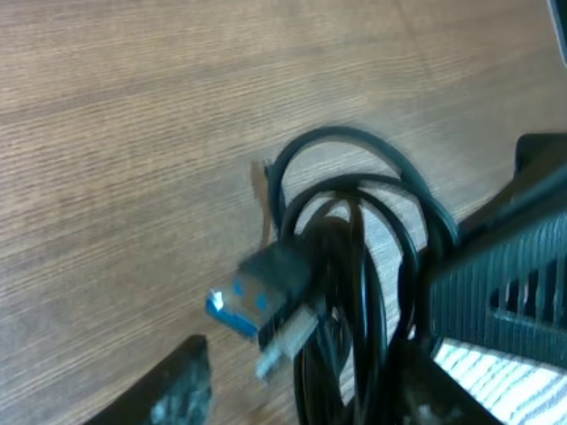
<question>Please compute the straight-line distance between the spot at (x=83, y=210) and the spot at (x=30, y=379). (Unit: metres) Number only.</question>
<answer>0.077</answer>
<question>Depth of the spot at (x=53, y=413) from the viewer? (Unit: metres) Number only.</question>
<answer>0.185</answer>
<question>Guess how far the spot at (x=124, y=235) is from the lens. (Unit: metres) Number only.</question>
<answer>0.214</answer>
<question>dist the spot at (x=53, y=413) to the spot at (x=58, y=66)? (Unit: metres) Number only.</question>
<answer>0.166</answer>
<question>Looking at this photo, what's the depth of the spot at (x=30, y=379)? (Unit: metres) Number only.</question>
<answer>0.185</answer>
